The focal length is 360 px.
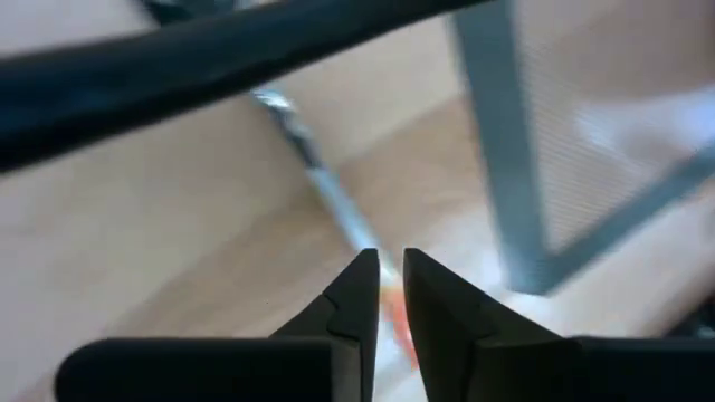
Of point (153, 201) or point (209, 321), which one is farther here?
point (209, 321)

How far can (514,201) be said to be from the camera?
152 millimetres

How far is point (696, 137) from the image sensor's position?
0.632 feet

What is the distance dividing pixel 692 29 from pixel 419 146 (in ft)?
0.478

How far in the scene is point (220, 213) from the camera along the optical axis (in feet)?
0.334

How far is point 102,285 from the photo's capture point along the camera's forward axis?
0.097 m

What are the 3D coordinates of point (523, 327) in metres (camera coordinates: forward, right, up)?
(0.061, 0.028, -0.021)

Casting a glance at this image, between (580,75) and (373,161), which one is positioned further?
(580,75)

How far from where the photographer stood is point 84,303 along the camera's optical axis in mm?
96

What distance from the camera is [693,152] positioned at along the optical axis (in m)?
0.197

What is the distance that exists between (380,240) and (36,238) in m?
0.095

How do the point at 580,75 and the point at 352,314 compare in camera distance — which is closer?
the point at 352,314

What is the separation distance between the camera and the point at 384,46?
0.341 ft

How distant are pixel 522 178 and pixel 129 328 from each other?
0.149 meters

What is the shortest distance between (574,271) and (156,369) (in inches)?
8.07

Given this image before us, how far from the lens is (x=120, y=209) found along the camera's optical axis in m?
0.091

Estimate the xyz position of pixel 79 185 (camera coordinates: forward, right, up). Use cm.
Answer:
(8.5, -6.7, 0.4)

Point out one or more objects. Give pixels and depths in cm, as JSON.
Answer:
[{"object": "fork", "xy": [323, 185], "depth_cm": 11.1}]
